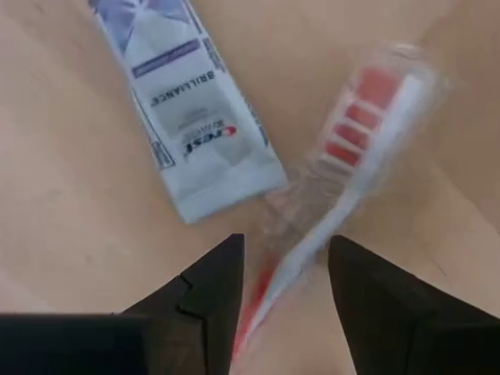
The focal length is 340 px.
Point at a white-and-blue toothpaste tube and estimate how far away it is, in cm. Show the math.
Pixel: (185, 115)
Edges: (138, 112), (230, 74)
Apparent span = √((230 - 138)² + (112 - 74)²) = 100 px
Real span ≈ 2.9 cm
Distance = focal length × real span / apparent span = 340 × 2.9 / 100 = 9.9 cm
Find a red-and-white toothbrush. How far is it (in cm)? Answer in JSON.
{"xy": [368, 115], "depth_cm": 9.5}
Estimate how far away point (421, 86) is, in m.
0.090
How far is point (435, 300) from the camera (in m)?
0.065
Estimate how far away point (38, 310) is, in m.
0.132
